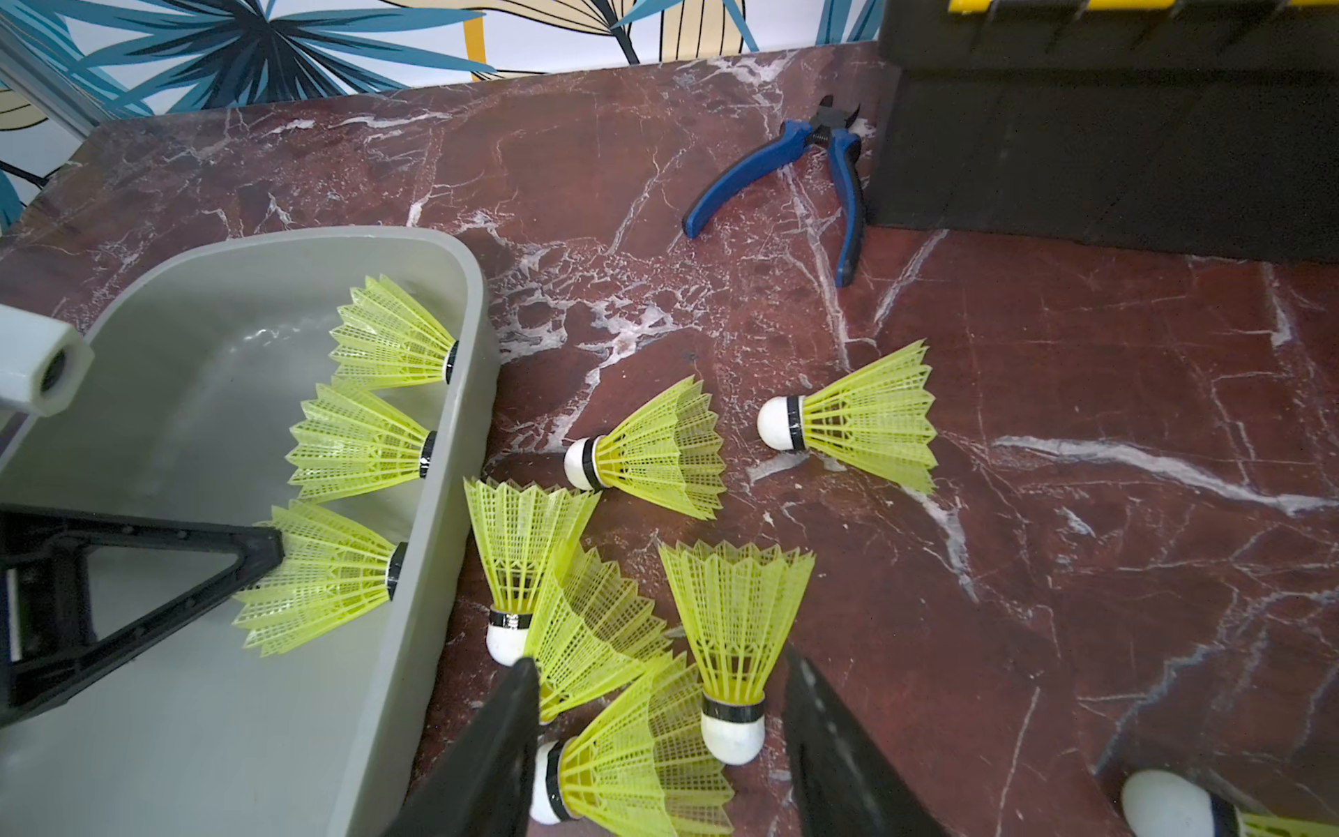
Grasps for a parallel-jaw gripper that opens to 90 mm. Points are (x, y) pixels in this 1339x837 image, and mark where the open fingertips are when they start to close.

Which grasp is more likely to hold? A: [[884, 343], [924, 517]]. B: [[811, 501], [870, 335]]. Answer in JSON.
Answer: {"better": "A", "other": "slips"}

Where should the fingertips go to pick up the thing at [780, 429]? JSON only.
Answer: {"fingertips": [[852, 502], [905, 331]]}

